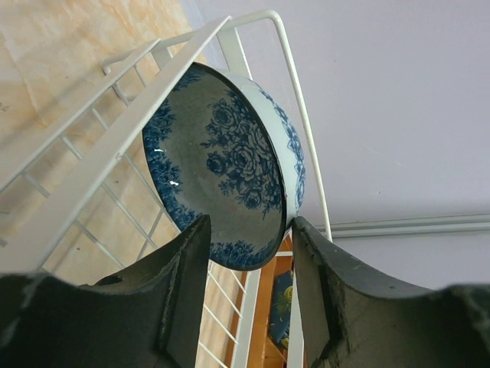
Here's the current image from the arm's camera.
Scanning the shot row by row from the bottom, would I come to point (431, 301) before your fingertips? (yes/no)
Yes
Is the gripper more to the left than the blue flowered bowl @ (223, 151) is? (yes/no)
No
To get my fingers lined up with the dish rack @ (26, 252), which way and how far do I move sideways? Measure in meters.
Left 0.050 m
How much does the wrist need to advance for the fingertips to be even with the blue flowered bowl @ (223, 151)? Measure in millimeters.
52 mm
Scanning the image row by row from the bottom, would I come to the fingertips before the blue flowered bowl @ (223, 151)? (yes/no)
Yes
